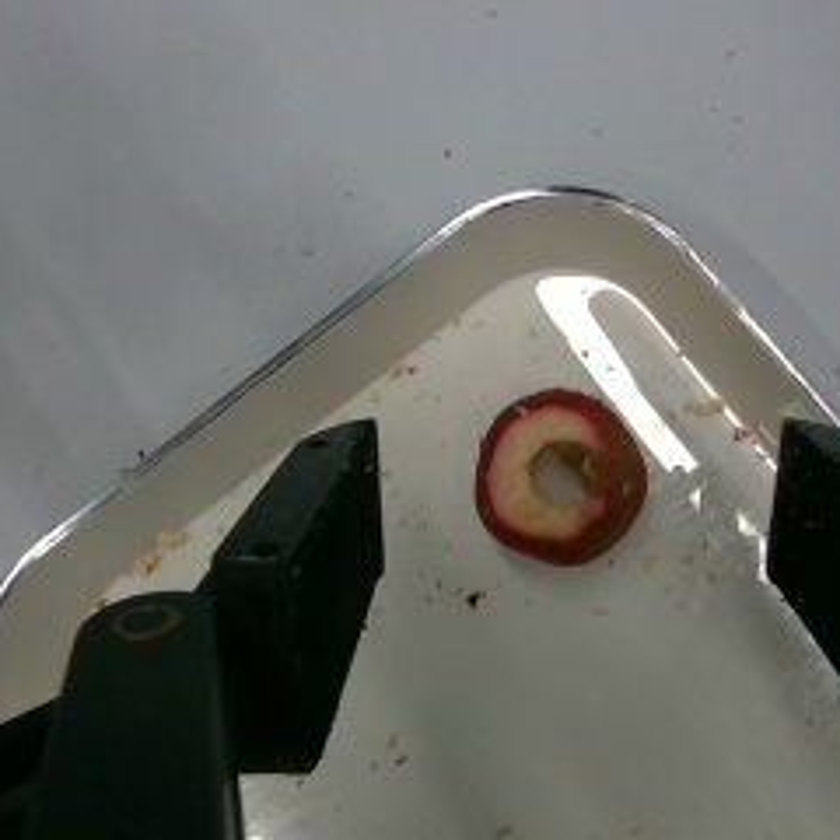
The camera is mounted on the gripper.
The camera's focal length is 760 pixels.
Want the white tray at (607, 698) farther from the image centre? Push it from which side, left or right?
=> left
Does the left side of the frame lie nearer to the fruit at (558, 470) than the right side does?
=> no
